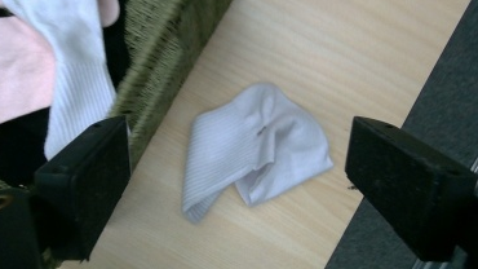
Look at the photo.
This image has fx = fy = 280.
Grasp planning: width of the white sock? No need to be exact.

12 cm

